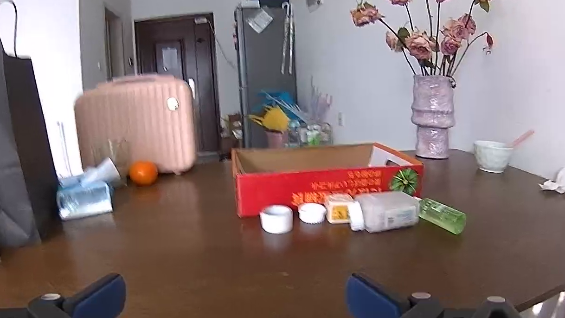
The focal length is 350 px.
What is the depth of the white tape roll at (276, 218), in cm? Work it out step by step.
Physical size ~ 4.6 cm
Edges: (260, 219), (292, 219)
Size in the image = 292 - 260 = 32 px
Distance from the camera = focal length * physical size / size in the image = 350 * 4.6 / 32 = 50.3 cm
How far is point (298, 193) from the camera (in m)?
0.539
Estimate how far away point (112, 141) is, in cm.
79.7
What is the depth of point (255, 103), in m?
3.305
